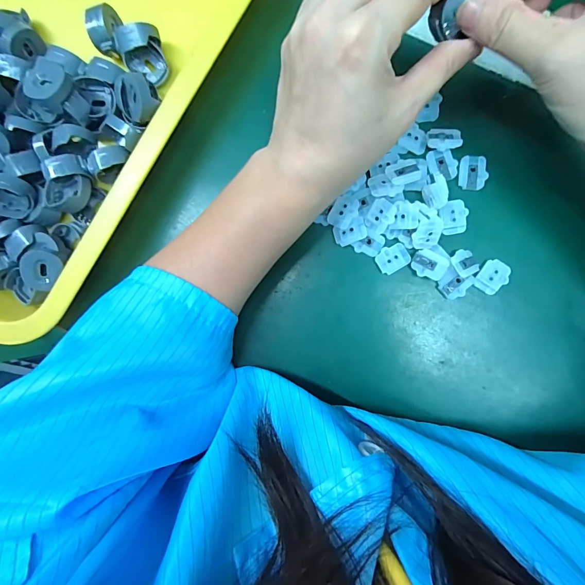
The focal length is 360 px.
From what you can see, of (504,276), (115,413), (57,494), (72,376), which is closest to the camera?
(57,494)

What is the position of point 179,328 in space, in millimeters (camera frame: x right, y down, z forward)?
(-61, 20, 191)

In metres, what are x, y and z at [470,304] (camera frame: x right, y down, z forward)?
(0.119, 0.008, 0.237)

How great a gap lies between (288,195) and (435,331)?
13.5 centimetres

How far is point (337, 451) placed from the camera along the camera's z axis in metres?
0.17

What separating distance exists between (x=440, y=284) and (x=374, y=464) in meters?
0.13

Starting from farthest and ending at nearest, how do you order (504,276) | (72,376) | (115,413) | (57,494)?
(504,276) > (115,413) > (72,376) > (57,494)

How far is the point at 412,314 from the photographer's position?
242 millimetres

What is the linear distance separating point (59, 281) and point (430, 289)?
9.56 inches

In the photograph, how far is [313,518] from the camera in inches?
6.45

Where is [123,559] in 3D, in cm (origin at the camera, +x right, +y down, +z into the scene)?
(-7.0, 11.0, 14.7)

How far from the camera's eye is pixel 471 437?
21.5 cm

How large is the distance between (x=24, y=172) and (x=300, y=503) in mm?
261

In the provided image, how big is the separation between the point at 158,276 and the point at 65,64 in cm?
16.2

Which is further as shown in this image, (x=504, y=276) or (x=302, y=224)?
(x=504, y=276)

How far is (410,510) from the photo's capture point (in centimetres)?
16.7

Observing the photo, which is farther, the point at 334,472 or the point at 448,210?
the point at 448,210

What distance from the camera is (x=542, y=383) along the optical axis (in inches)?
9.19

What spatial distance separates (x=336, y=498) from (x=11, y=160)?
277 mm

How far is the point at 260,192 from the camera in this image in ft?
0.64

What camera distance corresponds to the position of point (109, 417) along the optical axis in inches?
7.45

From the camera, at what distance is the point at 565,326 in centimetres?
23.3

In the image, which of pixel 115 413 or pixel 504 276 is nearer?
pixel 115 413
